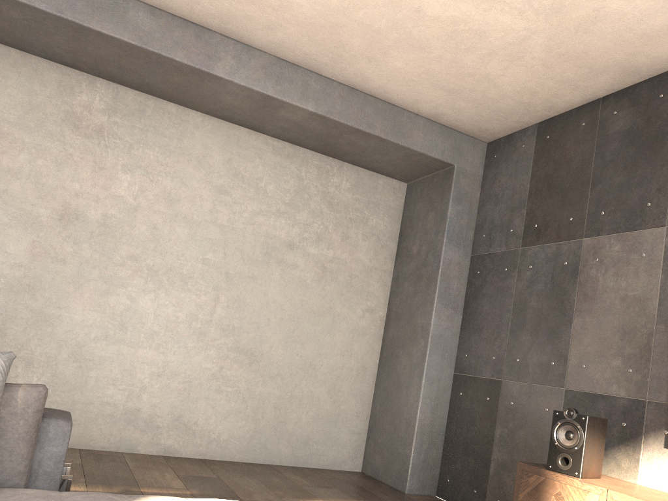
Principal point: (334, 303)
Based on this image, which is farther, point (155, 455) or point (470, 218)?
point (470, 218)

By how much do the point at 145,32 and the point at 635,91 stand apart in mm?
3233

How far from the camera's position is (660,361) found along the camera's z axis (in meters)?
3.24

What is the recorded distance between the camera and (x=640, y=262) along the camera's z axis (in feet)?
11.4

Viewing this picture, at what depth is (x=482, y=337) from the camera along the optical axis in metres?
4.61

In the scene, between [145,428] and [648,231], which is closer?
[648,231]

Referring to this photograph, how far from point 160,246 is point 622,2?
3443mm

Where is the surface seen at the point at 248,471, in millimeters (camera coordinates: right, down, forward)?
(-665, 1302, 4466)

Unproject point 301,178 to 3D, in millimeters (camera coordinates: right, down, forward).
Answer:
(-284, -1100, 5073)

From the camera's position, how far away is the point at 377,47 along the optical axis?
12.7 ft

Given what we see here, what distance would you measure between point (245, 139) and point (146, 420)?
7.97 feet

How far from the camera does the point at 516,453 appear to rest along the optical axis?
4.05 meters

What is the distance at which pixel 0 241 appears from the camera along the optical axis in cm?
405

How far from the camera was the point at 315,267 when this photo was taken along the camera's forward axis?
16.8 ft

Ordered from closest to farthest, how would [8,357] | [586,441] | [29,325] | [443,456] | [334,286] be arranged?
[8,357]
[586,441]
[29,325]
[443,456]
[334,286]

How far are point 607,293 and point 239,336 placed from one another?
2.79 meters

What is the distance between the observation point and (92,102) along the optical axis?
434cm

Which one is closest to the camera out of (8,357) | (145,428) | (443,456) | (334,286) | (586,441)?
(8,357)

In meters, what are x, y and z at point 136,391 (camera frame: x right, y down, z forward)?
(-1.52, 0.68, 4.43)

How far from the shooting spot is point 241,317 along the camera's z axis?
4.81 m

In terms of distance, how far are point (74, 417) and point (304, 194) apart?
259 cm

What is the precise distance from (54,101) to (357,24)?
2289 mm
